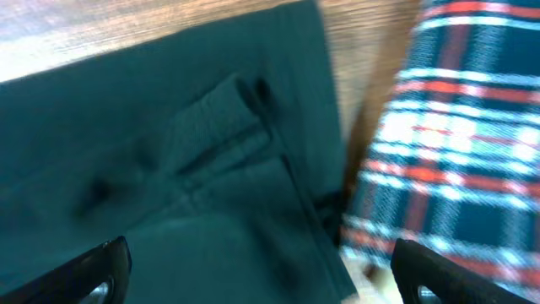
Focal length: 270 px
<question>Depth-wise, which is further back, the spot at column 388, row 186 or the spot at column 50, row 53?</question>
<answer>Farther: the spot at column 50, row 53</answer>
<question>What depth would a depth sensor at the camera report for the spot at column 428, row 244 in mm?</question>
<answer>118 mm from the camera.</answer>
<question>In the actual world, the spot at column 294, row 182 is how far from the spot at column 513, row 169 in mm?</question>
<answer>Just about 96 mm.</answer>
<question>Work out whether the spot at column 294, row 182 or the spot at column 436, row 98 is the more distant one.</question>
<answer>The spot at column 294, row 182 is deeper.</answer>
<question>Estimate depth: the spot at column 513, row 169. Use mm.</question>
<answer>Maybe 113 mm.</answer>
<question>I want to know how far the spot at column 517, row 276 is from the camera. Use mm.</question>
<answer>Approximately 111 mm.</answer>
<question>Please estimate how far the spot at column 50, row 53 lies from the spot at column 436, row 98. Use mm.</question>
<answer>Around 199 mm.</answer>
